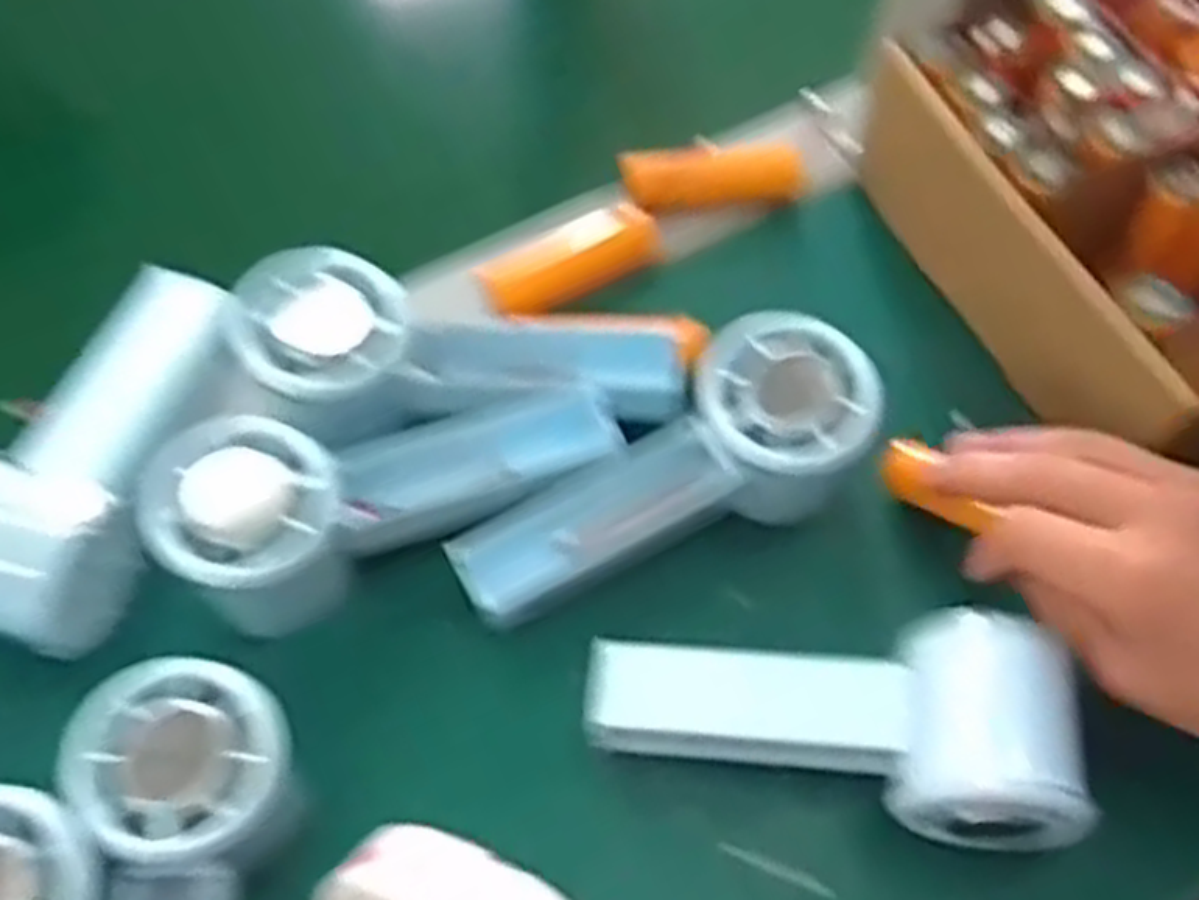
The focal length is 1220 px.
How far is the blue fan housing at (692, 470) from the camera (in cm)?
42.7
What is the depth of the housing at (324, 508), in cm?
41.8
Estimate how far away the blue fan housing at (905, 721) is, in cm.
39.1
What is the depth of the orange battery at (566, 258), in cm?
48.6
